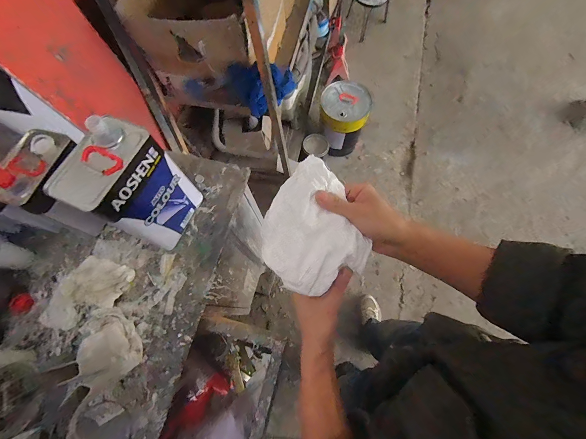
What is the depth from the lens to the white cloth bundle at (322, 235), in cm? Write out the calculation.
Opposite edges: (298, 163), (361, 272)
Physical span parallel to the image plane ≈ 16.7 cm
Span in pixels = √((361 − 298)² + (272 − 163)²) = 126 px
Focal length ≈ 260 px
Distance = focal length × physical span / span in pixels = 260 × 16.7 / 126 = 34.5 cm
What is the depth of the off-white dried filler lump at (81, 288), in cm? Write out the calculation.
Opposite edges: (46, 327), (122, 264)
Physical span parallel to the image plane ≈ 22.4 cm
Span in pixels = √((122 − 46)² + (327 − 264)²) = 99 px
Distance = focal length × physical span / span in pixels = 260 × 22.4 / 99 = 58.8 cm
